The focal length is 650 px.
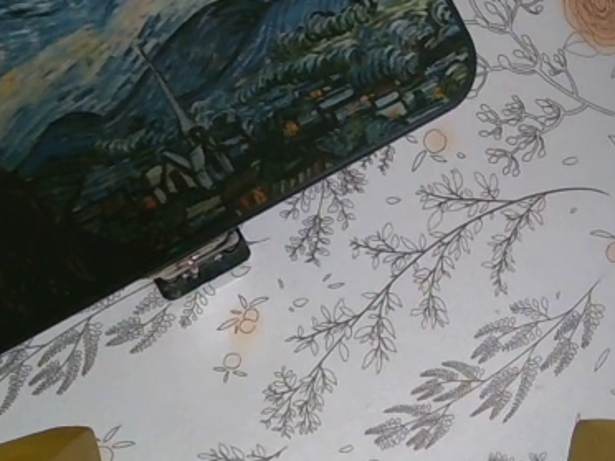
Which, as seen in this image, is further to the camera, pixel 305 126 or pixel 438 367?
pixel 438 367

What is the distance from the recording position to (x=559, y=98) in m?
0.25

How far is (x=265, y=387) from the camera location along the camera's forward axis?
22.5 centimetres

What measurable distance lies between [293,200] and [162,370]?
7.3 cm

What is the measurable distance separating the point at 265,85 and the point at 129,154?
0.03 meters

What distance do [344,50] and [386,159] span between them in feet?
0.29

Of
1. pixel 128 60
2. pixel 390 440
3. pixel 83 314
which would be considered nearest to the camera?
pixel 128 60

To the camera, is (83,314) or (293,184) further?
(83,314)

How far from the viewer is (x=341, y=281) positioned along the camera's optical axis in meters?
0.23

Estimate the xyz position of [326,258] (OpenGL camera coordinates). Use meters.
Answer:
(0.007, -0.010, -0.231)

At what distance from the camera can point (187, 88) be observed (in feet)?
0.47

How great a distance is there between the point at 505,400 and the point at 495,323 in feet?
0.10

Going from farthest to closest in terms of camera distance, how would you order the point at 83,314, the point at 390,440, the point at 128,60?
the point at 390,440 → the point at 83,314 → the point at 128,60

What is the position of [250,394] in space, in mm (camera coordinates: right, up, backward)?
(-20, -56, -224)

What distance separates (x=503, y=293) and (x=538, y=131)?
6.5cm

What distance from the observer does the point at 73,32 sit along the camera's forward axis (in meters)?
0.14

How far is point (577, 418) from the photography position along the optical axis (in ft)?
0.83

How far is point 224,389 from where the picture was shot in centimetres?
22.2

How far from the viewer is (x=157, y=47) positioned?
0.14 metres

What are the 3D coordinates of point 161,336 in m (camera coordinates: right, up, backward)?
(-0.049, -0.035, -0.218)

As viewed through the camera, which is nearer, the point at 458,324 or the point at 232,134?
the point at 232,134

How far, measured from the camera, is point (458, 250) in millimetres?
243

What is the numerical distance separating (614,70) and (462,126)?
7.4cm
